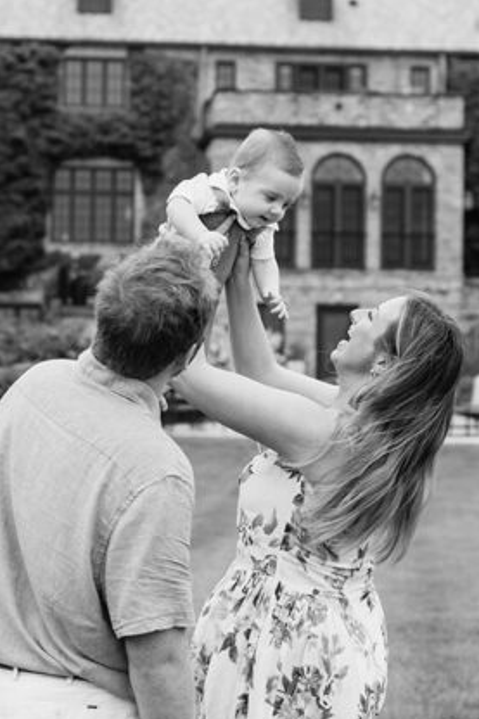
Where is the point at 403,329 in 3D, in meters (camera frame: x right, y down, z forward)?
(0.33, -0.06, 3.67)

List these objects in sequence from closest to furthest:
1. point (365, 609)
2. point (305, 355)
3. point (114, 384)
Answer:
point (114, 384), point (365, 609), point (305, 355)

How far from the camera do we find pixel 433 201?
39079 mm

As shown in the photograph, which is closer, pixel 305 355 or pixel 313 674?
pixel 313 674

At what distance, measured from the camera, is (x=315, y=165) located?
38.9 meters

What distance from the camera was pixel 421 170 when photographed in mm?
39070

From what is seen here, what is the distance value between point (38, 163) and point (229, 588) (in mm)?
36890

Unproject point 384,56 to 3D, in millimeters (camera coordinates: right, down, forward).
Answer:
(3226, -6744, 40264)

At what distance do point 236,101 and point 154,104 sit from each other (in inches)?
93.4

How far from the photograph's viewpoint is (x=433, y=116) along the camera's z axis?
3872cm

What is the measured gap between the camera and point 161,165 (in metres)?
40.3

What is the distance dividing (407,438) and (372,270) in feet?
116

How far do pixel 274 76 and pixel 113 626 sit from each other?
3778 cm

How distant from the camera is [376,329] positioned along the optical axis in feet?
12.2

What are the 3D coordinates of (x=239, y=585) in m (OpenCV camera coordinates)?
(0.00, 0.48, 3.78)

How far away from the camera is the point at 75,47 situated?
132ft

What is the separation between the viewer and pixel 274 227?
3742mm

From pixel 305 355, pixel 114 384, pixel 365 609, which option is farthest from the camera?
pixel 305 355

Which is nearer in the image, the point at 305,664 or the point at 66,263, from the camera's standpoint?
the point at 305,664

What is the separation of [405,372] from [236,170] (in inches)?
21.7

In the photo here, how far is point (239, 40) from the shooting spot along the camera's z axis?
4009 cm

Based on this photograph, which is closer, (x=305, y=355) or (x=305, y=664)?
(x=305, y=664)

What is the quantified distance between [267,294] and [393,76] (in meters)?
37.0
